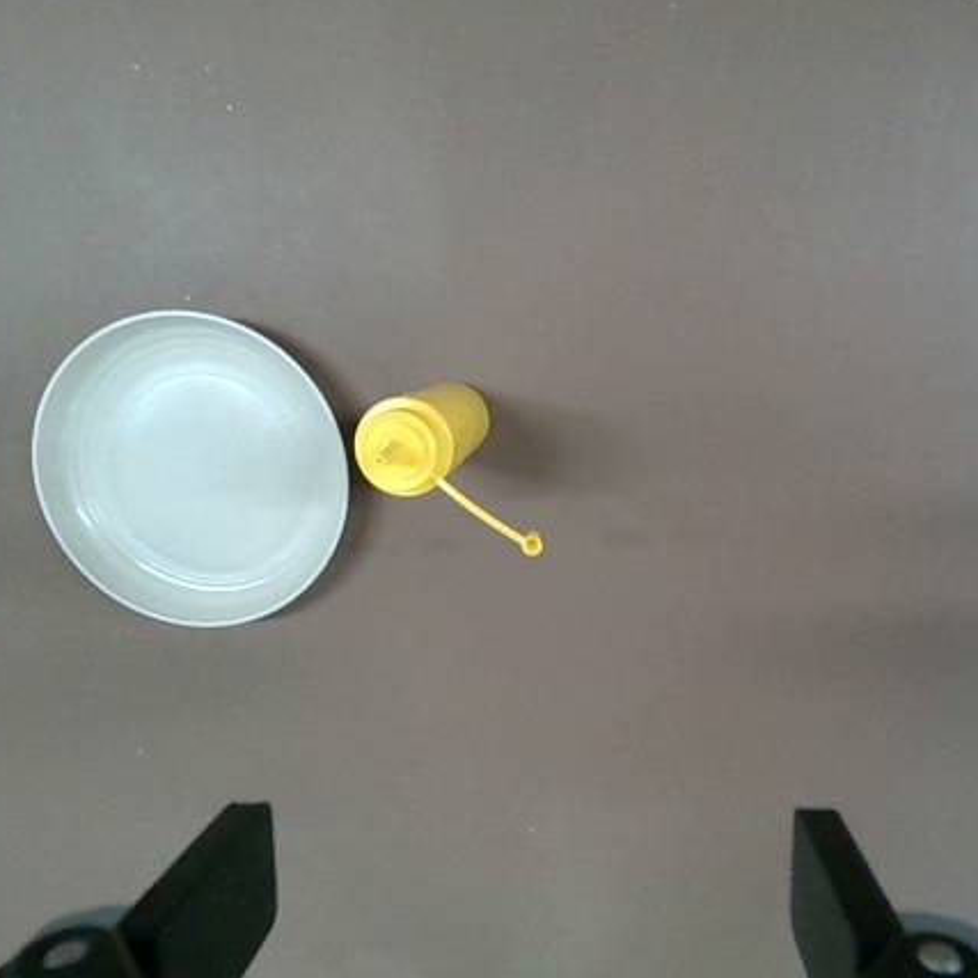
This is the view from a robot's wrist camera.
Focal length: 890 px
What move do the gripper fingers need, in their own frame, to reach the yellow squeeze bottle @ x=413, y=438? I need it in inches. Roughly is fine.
3 in to the left, then 2 in up, then 10 in forward.

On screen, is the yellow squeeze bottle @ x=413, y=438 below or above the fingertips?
Above.

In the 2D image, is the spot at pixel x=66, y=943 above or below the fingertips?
Below.

